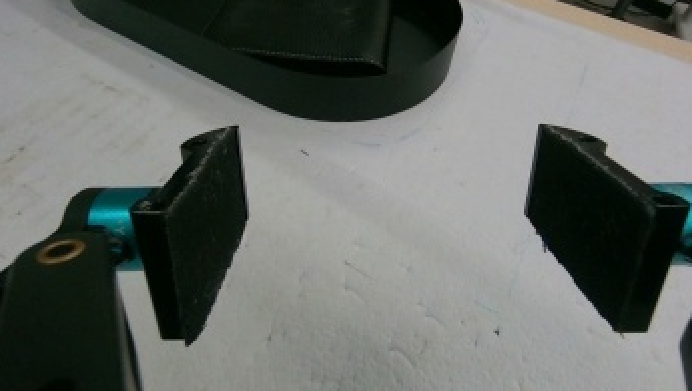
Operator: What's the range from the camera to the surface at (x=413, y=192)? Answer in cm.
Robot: 20.9
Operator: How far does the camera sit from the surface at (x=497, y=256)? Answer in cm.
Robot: 19.0
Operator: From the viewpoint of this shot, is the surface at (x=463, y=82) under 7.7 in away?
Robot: No
